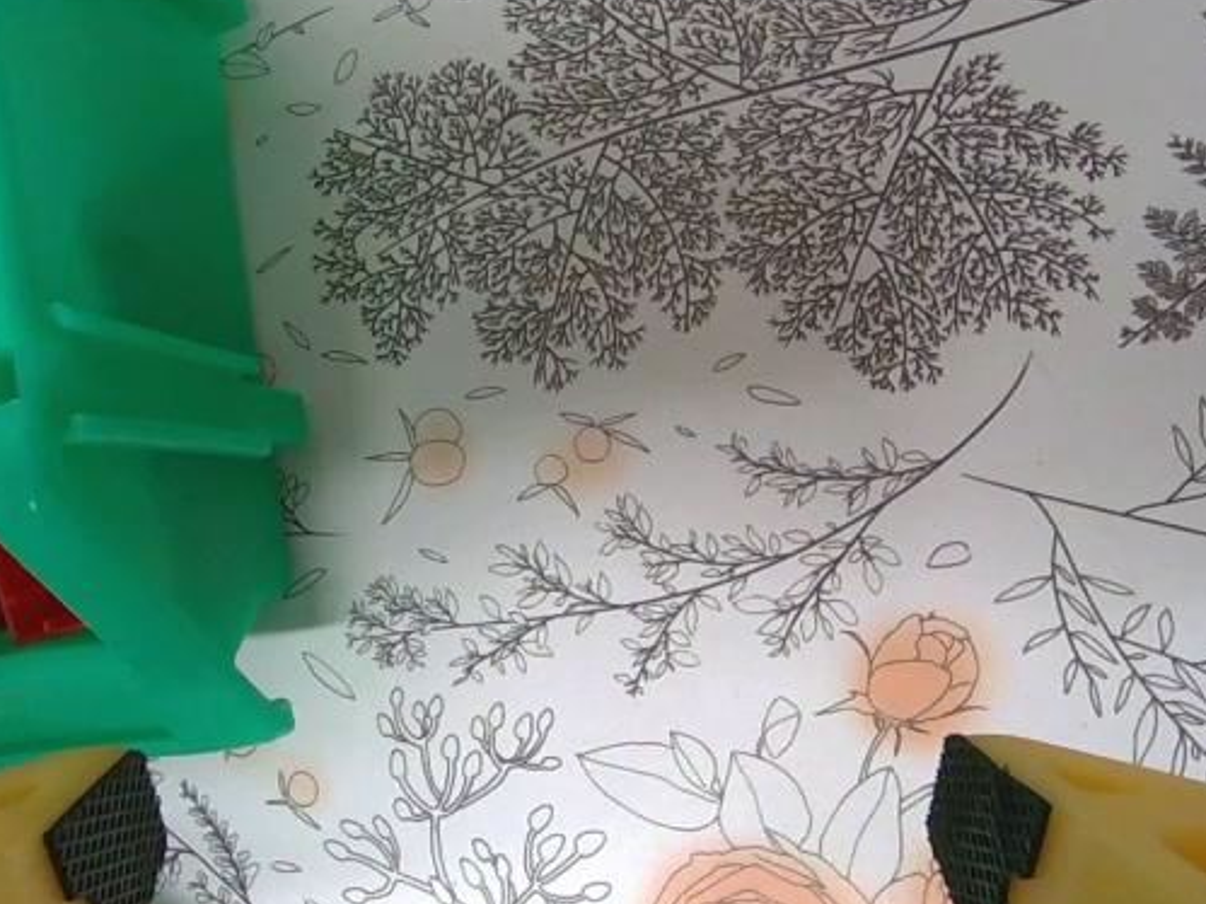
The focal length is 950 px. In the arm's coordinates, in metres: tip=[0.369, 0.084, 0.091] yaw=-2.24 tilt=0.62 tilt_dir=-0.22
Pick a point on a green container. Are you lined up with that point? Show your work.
Green container: at (73, 3)
Going straight down, the gripper lands at: (671, 674)
Error right in the picture ≈ -0.081 m
Error up in the picture ≈ 0.108 m
Picture right, in the arm's axes = (cos(yaw), sin(yaw)) = (cos(-2.24), sin(-2.24)) = (-0.620, -0.784)
Picture up, in the arm's axes = (-sin(yaw), cos(yaw)) = (0.784, -0.620)
Move = error right × picture right + error up × picture up = -0.081 × (-0.620, -0.784) + 0.108 × (0.784, -0.620) = (0.135, -0.003) m
Goal = tip + move = (0.369, 0.084) + (0.135, -0.003) = (0.504, 0.081) m
Length of the move = √(0.135² + (-0.003)²) = 0.135 m
Lined up (within 0.02 m)? 0.135 ≥ 0.02, so no
